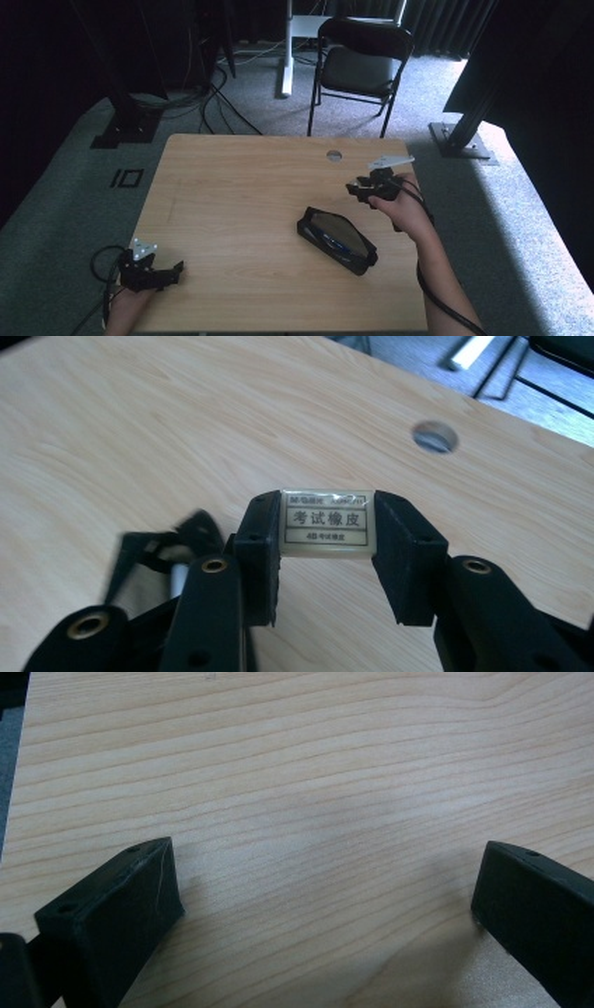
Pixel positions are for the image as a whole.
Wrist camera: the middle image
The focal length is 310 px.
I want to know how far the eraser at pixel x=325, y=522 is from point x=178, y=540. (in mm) 171mm
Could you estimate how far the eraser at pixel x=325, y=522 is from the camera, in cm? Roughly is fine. 10cm
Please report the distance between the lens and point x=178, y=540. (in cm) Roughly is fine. 23cm
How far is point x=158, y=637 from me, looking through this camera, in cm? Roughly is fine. 6cm
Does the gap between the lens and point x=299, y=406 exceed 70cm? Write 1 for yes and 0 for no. 0
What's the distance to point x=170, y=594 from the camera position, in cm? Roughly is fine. 25cm
